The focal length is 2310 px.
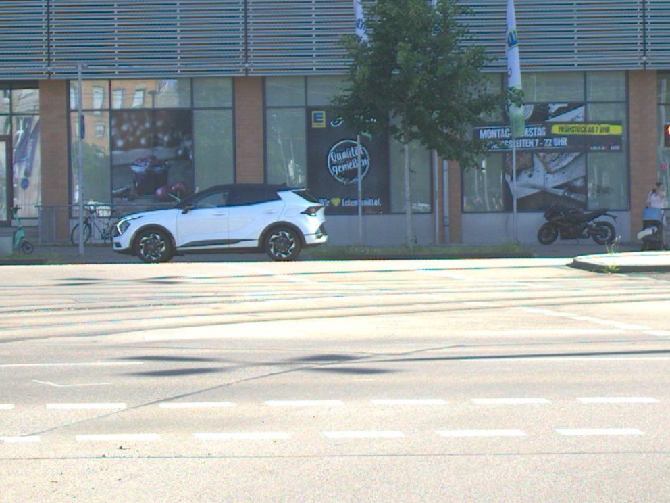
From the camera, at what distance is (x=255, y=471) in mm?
11901

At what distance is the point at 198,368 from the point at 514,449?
202 inches

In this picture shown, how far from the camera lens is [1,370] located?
17420 mm

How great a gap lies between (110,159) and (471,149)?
12922 millimetres

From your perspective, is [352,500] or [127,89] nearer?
[352,500]

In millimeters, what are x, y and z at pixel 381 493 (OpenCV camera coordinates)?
(226, 1169, 11293)

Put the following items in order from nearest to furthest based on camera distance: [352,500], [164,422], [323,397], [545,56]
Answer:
1. [352,500]
2. [164,422]
3. [323,397]
4. [545,56]

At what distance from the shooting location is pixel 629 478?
11.7 meters

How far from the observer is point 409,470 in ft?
39.4

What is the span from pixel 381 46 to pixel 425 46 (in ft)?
3.96

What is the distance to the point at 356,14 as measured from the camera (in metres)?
62.4

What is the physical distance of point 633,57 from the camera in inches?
2443

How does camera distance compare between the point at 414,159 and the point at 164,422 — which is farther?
the point at 414,159

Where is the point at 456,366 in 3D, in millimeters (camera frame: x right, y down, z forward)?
(941, 888, 17963)

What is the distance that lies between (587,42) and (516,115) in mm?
2784

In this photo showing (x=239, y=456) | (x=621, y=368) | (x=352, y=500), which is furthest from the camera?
(x=621, y=368)

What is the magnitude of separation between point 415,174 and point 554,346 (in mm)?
43039

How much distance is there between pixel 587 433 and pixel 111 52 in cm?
5024

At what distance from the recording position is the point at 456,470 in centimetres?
1201

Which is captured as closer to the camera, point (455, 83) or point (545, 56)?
point (455, 83)

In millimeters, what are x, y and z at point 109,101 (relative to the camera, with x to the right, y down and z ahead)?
(-6185, -4090, 63436)

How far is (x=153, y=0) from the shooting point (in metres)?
62.6

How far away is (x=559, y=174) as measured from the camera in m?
62.9
